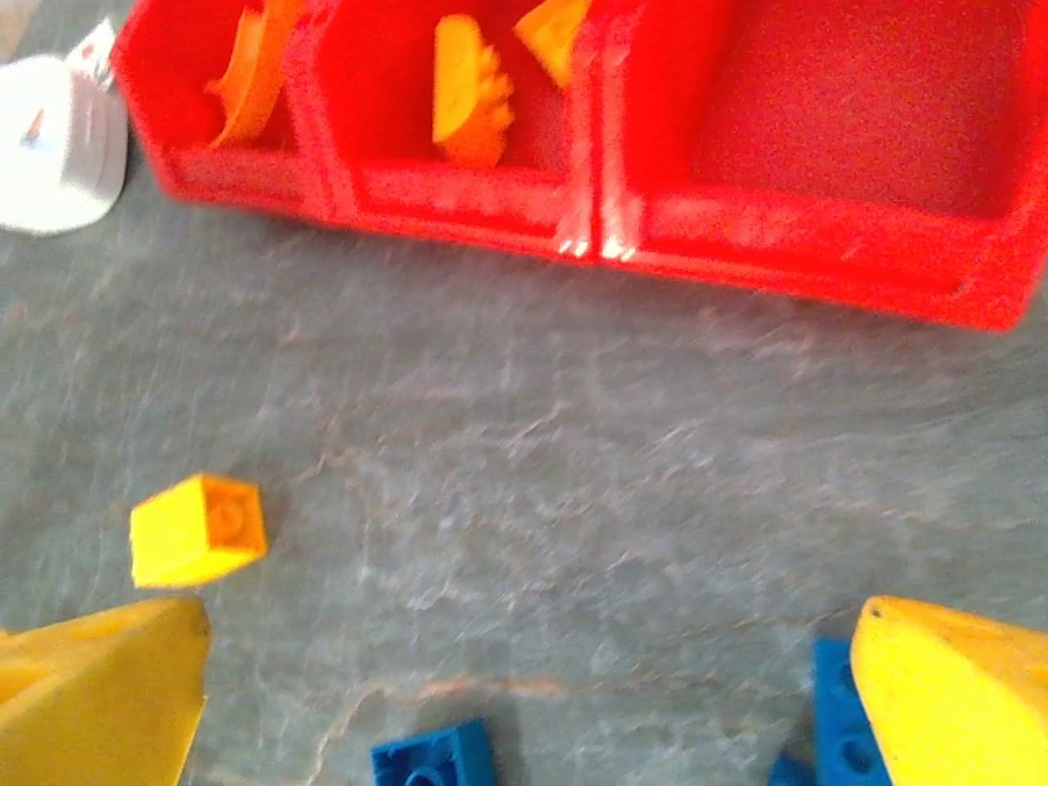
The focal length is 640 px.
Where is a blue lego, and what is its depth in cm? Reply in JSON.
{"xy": [449, 757], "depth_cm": 20.1}
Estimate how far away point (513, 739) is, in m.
0.211
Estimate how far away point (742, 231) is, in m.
0.191
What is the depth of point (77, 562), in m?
0.309
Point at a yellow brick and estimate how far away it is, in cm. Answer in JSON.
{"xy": [198, 531], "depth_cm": 24.5}
